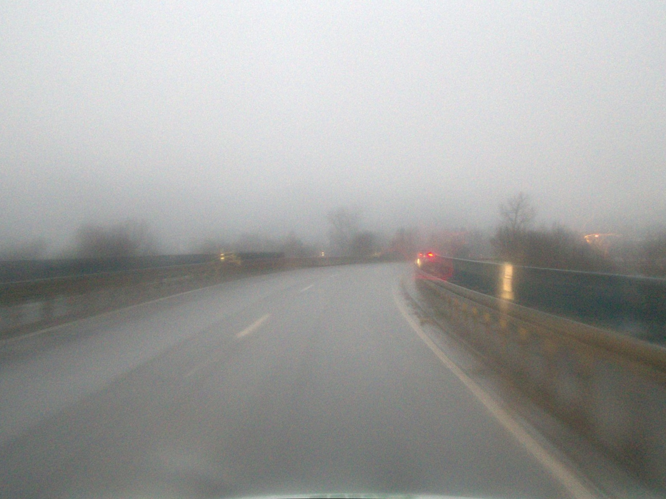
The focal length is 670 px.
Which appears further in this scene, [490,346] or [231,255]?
[231,255]

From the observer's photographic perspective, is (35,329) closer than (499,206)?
No

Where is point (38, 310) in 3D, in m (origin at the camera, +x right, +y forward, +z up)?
(-6.33, 14.42, -1.24)

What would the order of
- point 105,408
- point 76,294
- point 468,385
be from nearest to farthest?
point 105,408 < point 468,385 < point 76,294

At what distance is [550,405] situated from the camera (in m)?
6.66

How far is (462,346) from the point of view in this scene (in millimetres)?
11010

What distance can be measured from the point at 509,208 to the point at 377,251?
67693mm

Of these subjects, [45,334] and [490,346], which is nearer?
[490,346]

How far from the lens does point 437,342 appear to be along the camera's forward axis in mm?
11304

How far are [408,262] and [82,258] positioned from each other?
14.8 m

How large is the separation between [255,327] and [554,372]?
6425mm

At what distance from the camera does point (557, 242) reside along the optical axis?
10.4 meters

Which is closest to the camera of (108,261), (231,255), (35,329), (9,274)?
(35,329)

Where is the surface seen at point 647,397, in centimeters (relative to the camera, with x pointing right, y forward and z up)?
(299, 643, -135)

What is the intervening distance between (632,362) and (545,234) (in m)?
4.60

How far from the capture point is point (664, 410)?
6193mm

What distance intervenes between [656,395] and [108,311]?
1173cm

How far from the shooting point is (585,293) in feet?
34.9

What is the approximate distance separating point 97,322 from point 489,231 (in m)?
7.89

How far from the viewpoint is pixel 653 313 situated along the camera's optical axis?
8.31 m

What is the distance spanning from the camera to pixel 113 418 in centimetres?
608

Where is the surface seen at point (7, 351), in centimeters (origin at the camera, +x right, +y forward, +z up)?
(-470, 969, -141)

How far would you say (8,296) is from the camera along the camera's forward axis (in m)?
12.3
